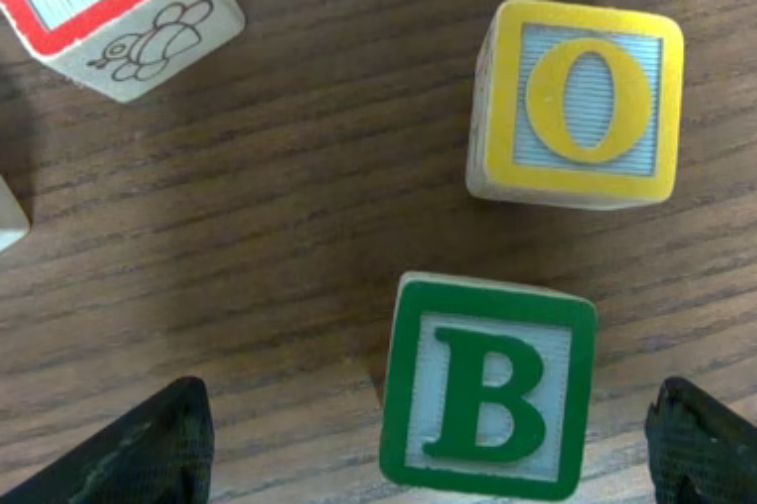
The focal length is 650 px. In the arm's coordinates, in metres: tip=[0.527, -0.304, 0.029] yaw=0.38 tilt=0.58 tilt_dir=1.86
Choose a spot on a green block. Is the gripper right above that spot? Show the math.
Green block: pixel (489, 374)
Where the gripper would land: (419, 416)
Gap right in the image ~ 0.010 m
Gap up in the image ~ 0.007 m
Image right, in the arm's axes = (cos(yaw), sin(yaw)) = (cos(0.38), sin(0.38)) = (0.929, 0.371)
Image up, in the arm's axes = (-sin(yaw), cos(yaw)) = (-0.371, 0.929)
Move = gap right * image right + gap up * image up = 0.010 * (0.929, 0.371) + 0.007 * (-0.371, 0.929) = (0.007, 0.010) m
Goal = tip + move = (0.527, -0.304) + (0.007, 0.010) = (0.534, -0.294) m
Length of the move = sqrt(0.007**2 + 0.010**2) = 0.012 m
Lined up (within 0.02 m)? 0.012 < 0.02, so yes
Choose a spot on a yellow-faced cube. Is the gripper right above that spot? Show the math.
Yellow-faced cube: pixel (577, 86)
Where the gripper would land: (419, 416)
Gap right in the image ~ 0.024 m
Gap up in the image ~ 0.051 m
Image right, in the arm's axes = (cos(yaw), sin(yaw)) = (cos(0.38), sin(0.38)) = (0.929, 0.371)
Image up, in the arm's axes = (-sin(yaw), cos(yaw)) = (-0.371, 0.929)
Move = gap right * image right + gap up * image up = 0.024 * (0.929, 0.371) + 0.051 * (-0.371, 0.929) = (0.003, 0.056) m
Goal = tip + move = (0.527, -0.304) + (0.003, 0.056) = (0.530, -0.248) m
Length of the move = sqrt(0.003**2 + 0.056**2) = 0.056 m
Lined up (within 0.02 m)? 0.056 >= 0.02, so no
